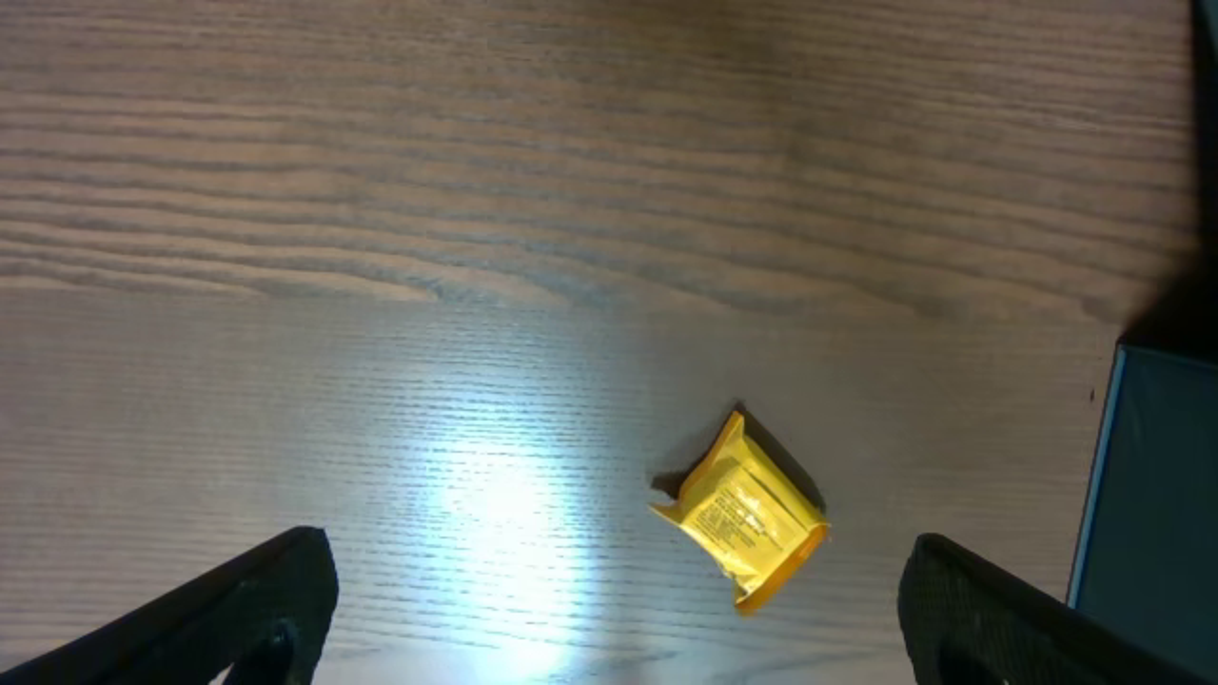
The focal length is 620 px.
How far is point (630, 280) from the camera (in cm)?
27.8
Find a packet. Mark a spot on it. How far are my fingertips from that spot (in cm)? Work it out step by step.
Where the fingertips would meet: pixel (607, 561), depth ≈ 9.5 cm
Packet: pixel (743, 510), depth ≈ 27.5 cm
Ahead = object depth - fingertip depth = 27.5 - 9.5 = 18.0 cm
Right of the fingertips ≈ 5.9 cm
Down from the fingertips ≈ 4.1 cm
Distance = √(ahead² + right² + down²) = √(18.0² + 5.9² + 4.1²) = 19.4 cm
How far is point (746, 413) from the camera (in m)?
0.294
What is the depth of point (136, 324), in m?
0.274
